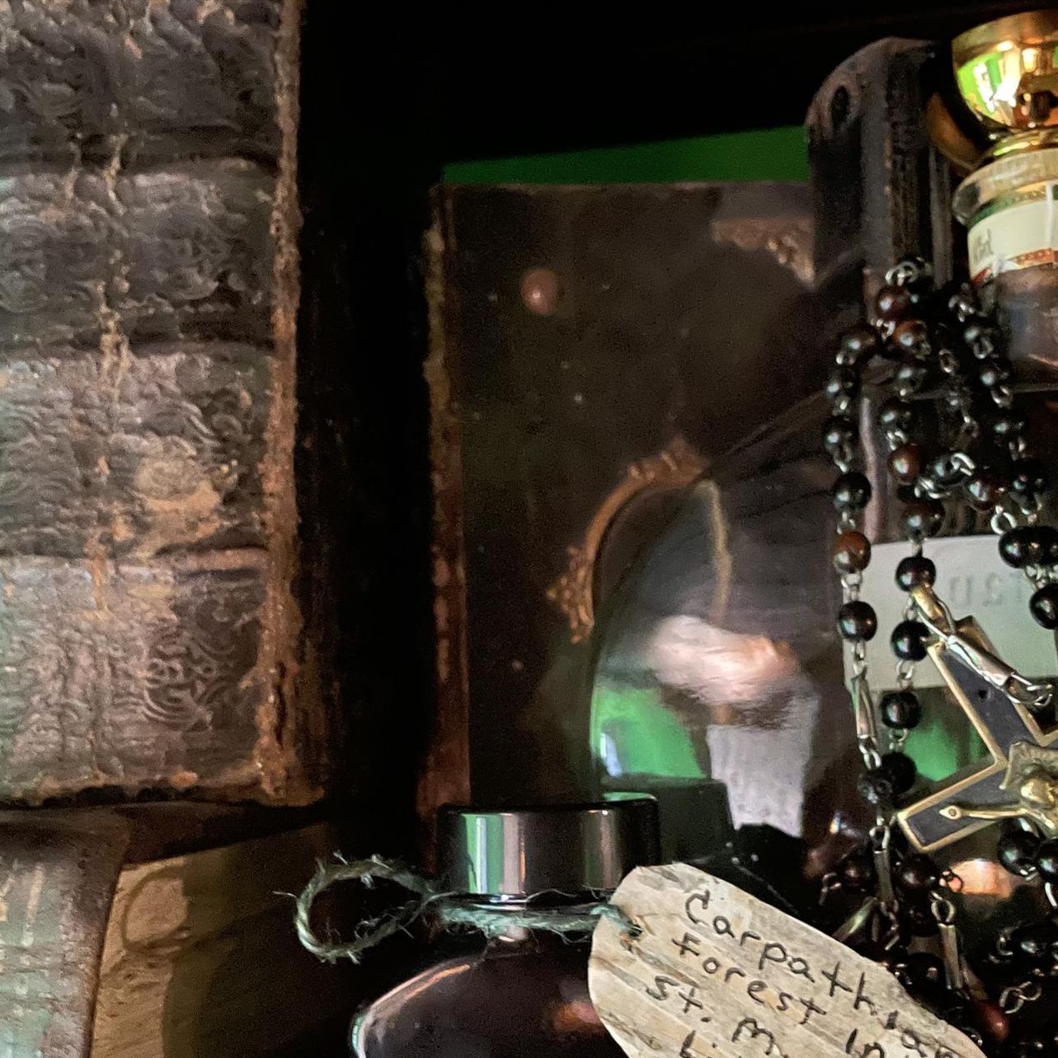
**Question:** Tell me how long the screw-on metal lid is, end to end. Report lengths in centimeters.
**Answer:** 3.3

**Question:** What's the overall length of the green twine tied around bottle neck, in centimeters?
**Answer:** 5.2

